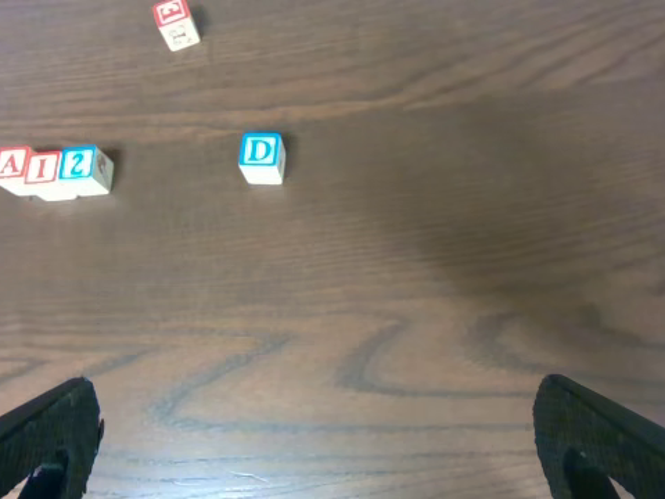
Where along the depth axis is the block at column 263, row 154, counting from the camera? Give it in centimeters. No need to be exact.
35 cm.

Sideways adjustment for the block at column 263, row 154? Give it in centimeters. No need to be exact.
4 cm left.

